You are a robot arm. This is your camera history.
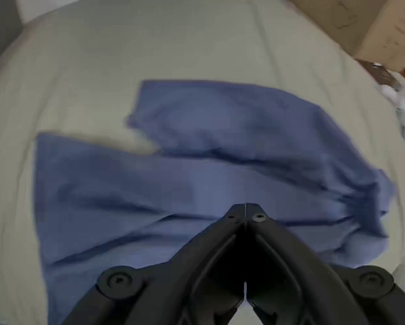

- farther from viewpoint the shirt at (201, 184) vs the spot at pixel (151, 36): the spot at pixel (151, 36)
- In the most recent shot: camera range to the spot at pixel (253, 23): 44 cm
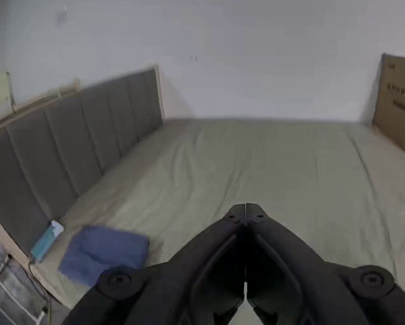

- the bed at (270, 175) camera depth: 65 cm
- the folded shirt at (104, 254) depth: 44 cm
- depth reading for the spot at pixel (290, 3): 67 cm
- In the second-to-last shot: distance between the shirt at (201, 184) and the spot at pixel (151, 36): 37 cm
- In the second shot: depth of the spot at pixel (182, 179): 71 cm
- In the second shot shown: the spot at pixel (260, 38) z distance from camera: 85 cm
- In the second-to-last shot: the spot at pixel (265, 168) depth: 24 cm
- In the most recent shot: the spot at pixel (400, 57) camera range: 50 cm
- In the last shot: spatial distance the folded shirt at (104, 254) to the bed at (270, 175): 60 cm
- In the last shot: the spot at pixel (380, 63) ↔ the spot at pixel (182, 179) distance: 131 cm
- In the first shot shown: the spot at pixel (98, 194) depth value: 22 cm
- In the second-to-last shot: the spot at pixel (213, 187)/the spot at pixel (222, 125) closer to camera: the spot at pixel (213, 187)
